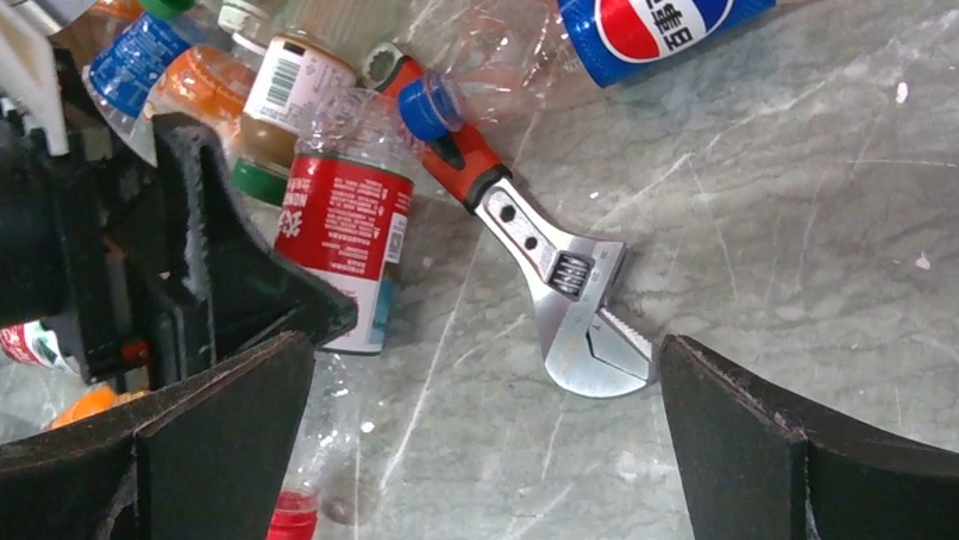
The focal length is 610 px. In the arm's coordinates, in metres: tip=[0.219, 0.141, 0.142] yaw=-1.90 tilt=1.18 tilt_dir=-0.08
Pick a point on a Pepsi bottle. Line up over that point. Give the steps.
Pepsi bottle: pixel (573, 28)
Spot straight below the gripper: (640, 376)
Gap right in the picture: about -0.007 m
Gap up in the picture: about 0.137 m
Picture right, in the arm's axes = (cos(yaw), sin(yaw)) = (cos(-1.90), sin(-1.90)) = (-0.323, -0.946)
Picture up, in the arm's axes = (-sin(yaw), cos(yaw)) = (0.946, -0.323)
Move = gap right * picture right + gap up * picture up = -0.007 * (-0.323, -0.946) + 0.137 * (0.946, -0.323) = (0.132, -0.038) m
Target = tip + move = (0.219, 0.141) + (0.132, -0.038) = (0.351, 0.103) m
Length of the move = sqrt(0.132^2 + (-0.038)^2) = 0.137 m
Lined up before the move (within 0.02 m)? 0.137 >= 0.02, so no
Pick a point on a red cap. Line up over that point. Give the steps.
Red cap: pixel (294, 519)
Spot straight below the gripper: (640, 376)
Gap right in the picture: about -0.170 m
Gap up in the picture: about -0.066 m
Picture right, in the arm's axes = (cos(yaw), sin(yaw)) = (cos(-1.90), sin(-1.90)) = (-0.323, -0.946)
Picture up, in the arm's axes = (-sin(yaw), cos(yaw)) = (0.946, -0.323)
Move = gap right * picture right + gap up * picture up = -0.170 * (-0.323, -0.946) + (-0.066) * (0.946, -0.323) = (-0.008, 0.182) m
Target = tip + move = (0.219, 0.141) + (-0.008, 0.182) = (0.211, 0.323) m
Length of the move = sqrt((-0.008)^2 + 0.182^2) = 0.182 m
Lined up before the move (within 0.02 m)? 0.182 >= 0.02, so no
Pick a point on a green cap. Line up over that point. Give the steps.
Green cap: pixel (252, 179)
Spot straight below the gripper: (640, 376)
Gap right in the picture: about -0.213 m
Gap up in the picture: about 0.115 m
Picture right, in the arm's axes = (cos(yaw), sin(yaw)) = (cos(-1.90), sin(-1.90)) = (-0.323, -0.946)
Picture up, in the arm's axes = (-sin(yaw), cos(yaw)) = (0.946, -0.323)
Move = gap right * picture right + gap up * picture up = -0.213 * (-0.323, -0.946) + 0.115 * (0.946, -0.323) = (0.178, 0.164) m
Target = tip + move = (0.219, 0.141) + (0.178, 0.164) = (0.397, 0.305) m
Length of the move = sqrt(0.178^2 + 0.164^2) = 0.242 m
Lined up before the move (within 0.02 m)? 0.242 >= 0.02, so no
